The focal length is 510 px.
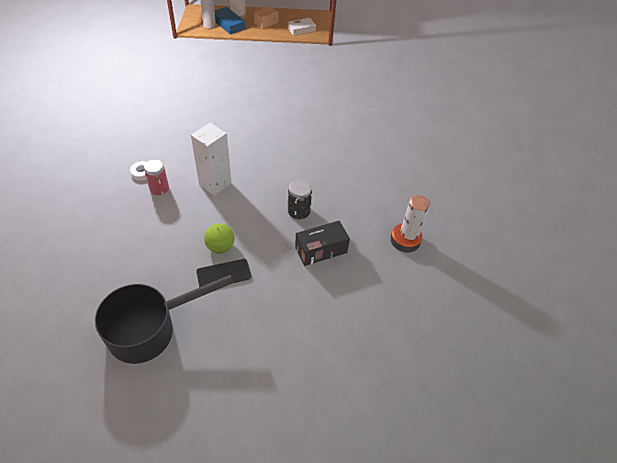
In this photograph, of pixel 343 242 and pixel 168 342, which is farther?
pixel 343 242

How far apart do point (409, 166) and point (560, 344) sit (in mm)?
685

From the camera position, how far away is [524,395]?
47.58 inches

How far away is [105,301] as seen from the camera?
1199mm

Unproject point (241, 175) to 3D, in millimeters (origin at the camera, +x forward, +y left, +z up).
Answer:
(1611, 214, 178)

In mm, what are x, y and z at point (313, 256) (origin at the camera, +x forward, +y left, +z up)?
(1384, -13, -69)

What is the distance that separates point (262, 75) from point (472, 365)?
130.0cm

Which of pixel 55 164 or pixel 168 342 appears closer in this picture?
pixel 168 342

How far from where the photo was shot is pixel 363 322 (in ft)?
4.28

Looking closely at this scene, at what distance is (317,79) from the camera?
6.416 ft

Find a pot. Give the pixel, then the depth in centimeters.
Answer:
(141, 320), 126.6 centimeters

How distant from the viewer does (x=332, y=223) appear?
141.5 centimetres

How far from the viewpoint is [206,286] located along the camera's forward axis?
1.21 m

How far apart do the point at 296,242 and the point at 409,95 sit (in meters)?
0.84

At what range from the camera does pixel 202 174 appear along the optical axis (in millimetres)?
1517

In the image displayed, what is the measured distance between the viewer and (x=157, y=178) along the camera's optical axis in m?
1.48

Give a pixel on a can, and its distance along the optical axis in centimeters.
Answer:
[415, 217], 135.8 centimeters

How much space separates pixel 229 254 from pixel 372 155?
609mm

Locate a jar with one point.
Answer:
(299, 199)

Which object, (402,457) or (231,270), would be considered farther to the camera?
(231,270)

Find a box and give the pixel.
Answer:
[211,158]
